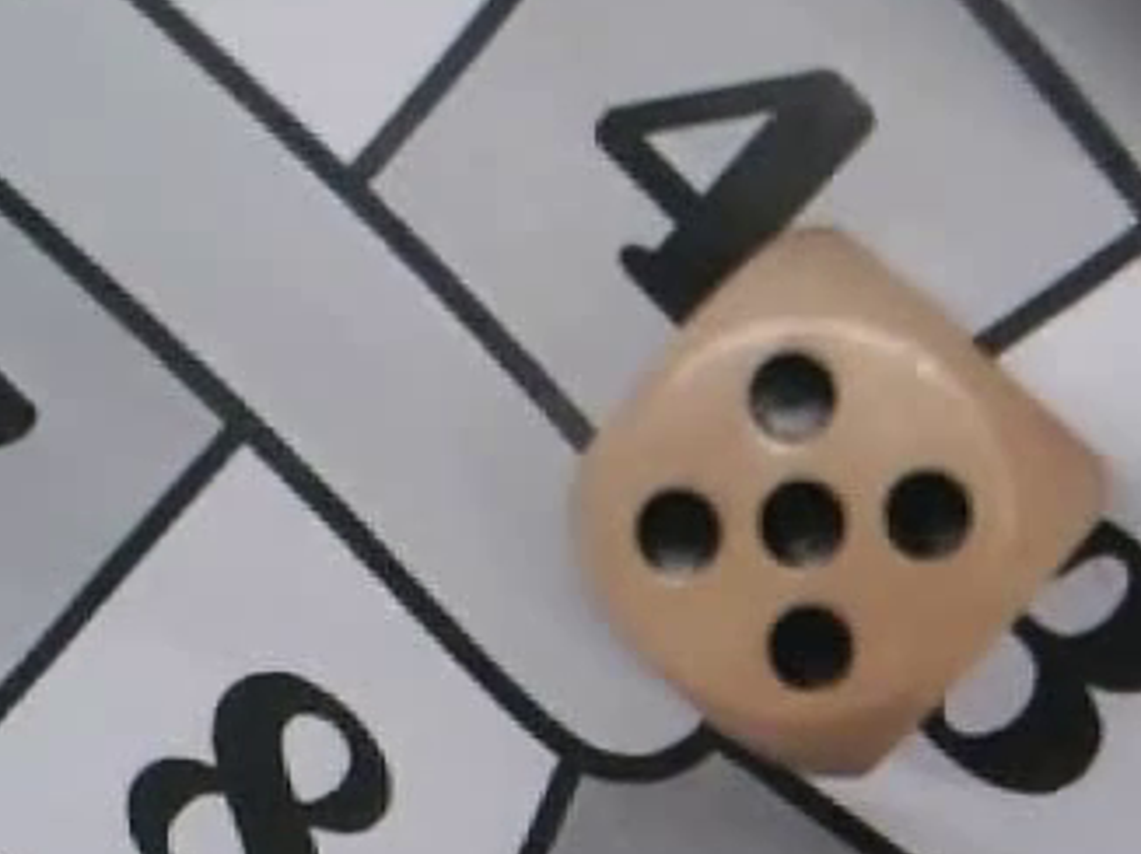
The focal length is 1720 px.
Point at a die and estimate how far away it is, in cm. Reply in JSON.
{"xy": [827, 502], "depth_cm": 11.0}
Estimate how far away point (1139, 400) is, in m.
0.133
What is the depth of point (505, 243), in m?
0.138
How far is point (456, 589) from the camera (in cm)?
14.1
